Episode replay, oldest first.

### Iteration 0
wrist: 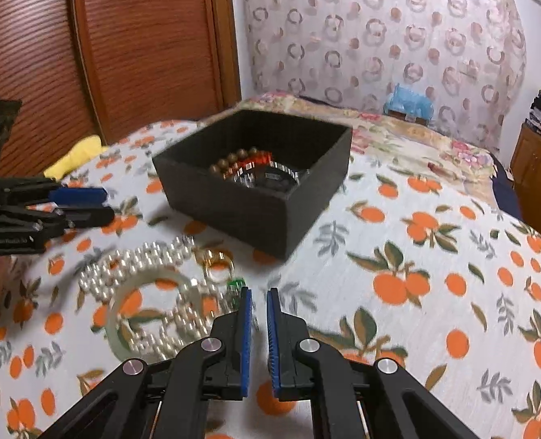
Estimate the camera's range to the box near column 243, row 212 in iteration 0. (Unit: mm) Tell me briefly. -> Close to 163 mm.

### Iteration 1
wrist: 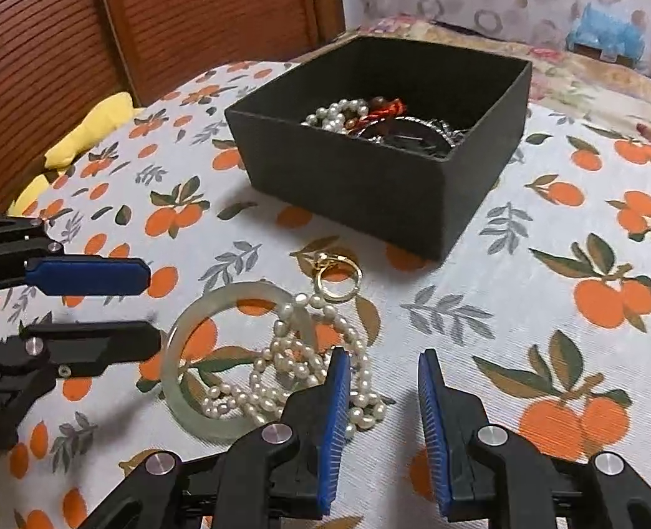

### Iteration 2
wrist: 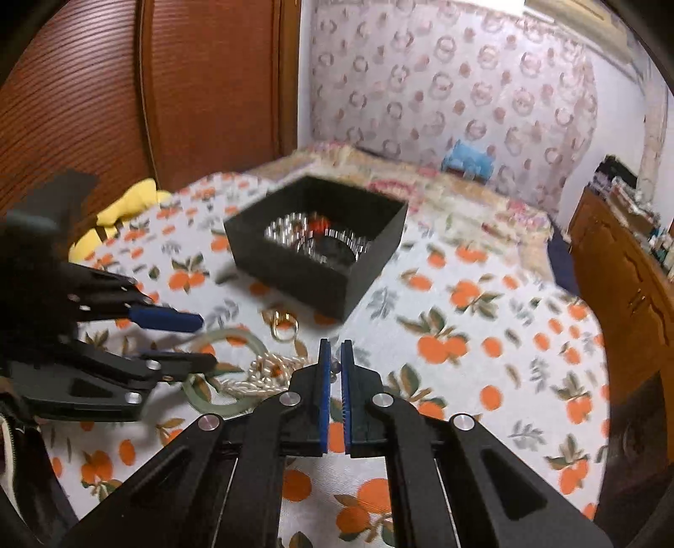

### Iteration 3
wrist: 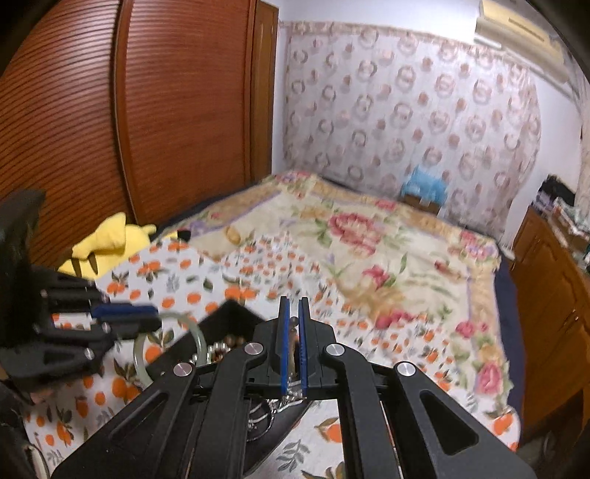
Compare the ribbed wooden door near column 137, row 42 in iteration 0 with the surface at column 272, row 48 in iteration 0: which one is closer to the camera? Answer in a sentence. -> The ribbed wooden door near column 137, row 42 in iteration 0 is the nearer one.
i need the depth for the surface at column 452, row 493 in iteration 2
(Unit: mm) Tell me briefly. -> Depth: 49 mm.

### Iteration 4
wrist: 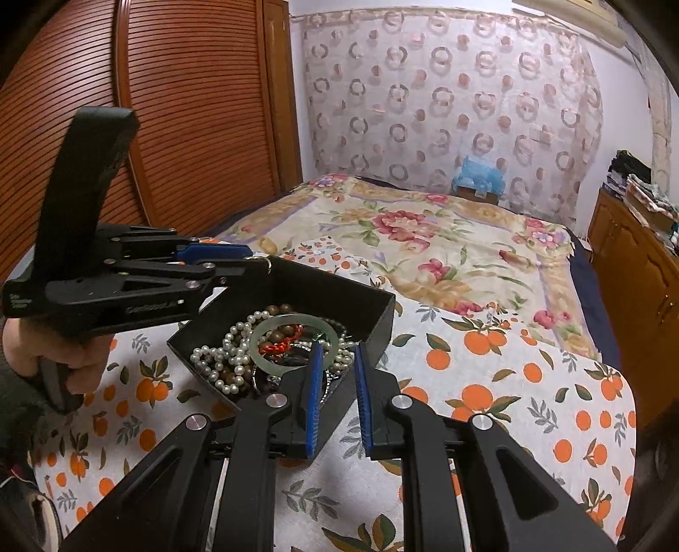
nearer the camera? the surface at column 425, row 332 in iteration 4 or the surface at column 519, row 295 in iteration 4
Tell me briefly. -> The surface at column 425, row 332 in iteration 4 sits closer.
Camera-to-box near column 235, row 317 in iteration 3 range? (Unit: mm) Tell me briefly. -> 228 mm, roughly.

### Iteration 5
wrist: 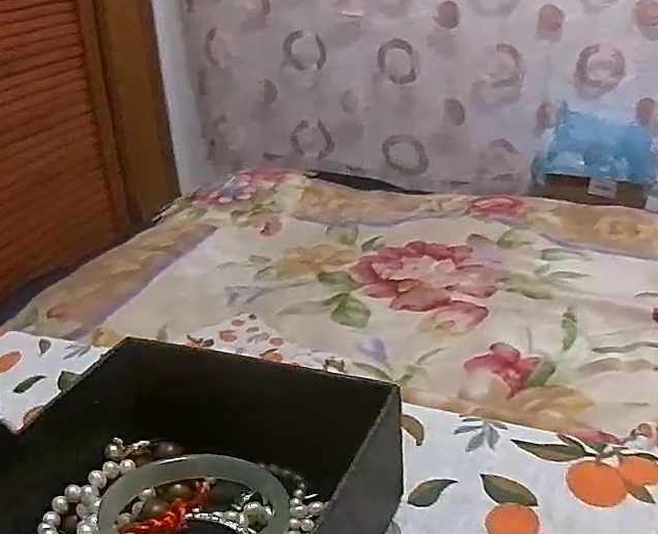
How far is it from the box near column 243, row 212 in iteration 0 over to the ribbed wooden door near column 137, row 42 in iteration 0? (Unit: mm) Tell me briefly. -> Best guess: 1029 mm.
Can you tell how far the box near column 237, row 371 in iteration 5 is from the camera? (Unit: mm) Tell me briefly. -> Close to 242 mm.
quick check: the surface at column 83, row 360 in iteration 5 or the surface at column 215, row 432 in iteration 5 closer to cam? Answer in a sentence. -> Pretty sure it's the surface at column 215, row 432 in iteration 5.
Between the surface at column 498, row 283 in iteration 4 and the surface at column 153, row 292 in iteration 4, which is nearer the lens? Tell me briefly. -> Closer: the surface at column 153, row 292 in iteration 4
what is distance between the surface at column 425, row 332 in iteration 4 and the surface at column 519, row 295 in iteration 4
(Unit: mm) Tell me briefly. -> Straight line: 610 mm.
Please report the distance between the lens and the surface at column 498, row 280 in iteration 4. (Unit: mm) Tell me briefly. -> 690 mm, roughly.
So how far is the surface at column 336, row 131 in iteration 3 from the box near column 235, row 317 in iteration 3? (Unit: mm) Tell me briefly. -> Looks like 1940 mm.
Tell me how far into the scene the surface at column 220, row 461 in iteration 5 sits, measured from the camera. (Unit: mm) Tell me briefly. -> Approximately 238 mm.
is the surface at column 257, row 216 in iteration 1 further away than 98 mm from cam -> Yes.
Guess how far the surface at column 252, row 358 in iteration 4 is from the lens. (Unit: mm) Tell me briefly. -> I'd estimate 184 mm.
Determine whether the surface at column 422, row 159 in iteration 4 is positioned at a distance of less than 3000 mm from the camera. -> Yes.
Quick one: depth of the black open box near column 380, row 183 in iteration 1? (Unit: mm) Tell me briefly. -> I'd say 154 mm.
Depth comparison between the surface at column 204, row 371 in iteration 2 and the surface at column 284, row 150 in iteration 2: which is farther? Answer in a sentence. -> The surface at column 284, row 150 in iteration 2 sits farther back.
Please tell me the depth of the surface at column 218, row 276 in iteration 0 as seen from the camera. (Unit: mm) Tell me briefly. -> It's 166 mm away.
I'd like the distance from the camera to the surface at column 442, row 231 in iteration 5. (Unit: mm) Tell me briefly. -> Around 1238 mm.
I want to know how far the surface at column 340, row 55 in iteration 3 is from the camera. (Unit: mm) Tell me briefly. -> The depth is 1359 mm.
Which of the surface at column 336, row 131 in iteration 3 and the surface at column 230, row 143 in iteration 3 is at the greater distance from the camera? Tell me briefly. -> The surface at column 336, row 131 in iteration 3, by depth.
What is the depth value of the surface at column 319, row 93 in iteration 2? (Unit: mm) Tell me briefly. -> 1778 mm, roughly.
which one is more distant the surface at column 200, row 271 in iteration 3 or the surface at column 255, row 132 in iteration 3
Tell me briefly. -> The surface at column 255, row 132 in iteration 3, by depth.
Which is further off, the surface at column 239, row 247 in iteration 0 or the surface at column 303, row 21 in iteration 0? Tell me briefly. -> Probably the surface at column 303, row 21 in iteration 0.
